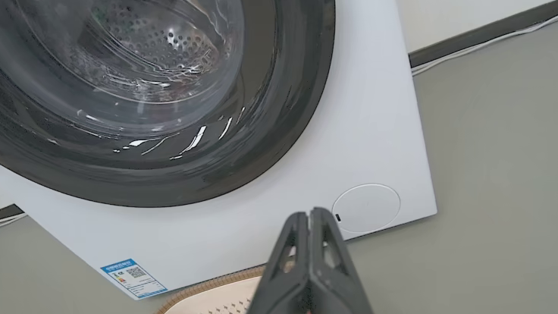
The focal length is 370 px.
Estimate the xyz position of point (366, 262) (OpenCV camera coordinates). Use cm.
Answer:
(14.1, 17.1, 59.6)

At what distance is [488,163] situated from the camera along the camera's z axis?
0.628 meters

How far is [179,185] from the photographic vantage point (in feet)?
1.699

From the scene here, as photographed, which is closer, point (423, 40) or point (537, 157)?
point (537, 157)

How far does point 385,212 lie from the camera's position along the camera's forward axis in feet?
1.923

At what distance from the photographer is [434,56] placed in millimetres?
901

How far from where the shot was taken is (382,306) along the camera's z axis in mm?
535

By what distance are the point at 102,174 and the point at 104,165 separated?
0.014 meters

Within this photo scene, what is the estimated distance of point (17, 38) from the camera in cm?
43.5

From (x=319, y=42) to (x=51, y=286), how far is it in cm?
91.9

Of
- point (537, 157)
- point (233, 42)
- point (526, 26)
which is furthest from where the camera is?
point (526, 26)

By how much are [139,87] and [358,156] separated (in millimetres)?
298

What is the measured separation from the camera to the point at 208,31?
1.403 feet

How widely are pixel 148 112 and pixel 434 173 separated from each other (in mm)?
491

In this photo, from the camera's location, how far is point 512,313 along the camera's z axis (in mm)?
453

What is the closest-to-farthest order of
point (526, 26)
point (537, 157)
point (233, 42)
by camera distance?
point (233, 42)
point (537, 157)
point (526, 26)

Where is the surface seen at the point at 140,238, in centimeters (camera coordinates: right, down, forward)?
(-22.4, 13.3, 62.1)

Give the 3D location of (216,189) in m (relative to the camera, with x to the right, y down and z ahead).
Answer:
(-0.086, 0.045, 0.523)

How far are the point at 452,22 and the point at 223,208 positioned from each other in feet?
2.262

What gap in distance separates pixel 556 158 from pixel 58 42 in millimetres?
732

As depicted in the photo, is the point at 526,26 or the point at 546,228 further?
the point at 526,26

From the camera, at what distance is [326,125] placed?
1.572 feet

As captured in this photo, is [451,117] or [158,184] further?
[451,117]
